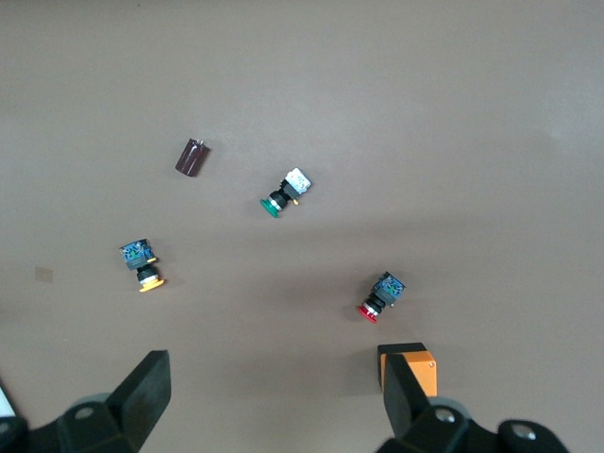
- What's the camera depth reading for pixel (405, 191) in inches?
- It's roughly 22.4 inches from the lens.
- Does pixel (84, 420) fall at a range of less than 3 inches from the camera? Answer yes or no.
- No
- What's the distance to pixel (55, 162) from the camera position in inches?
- I'd estimate 22.4 inches.
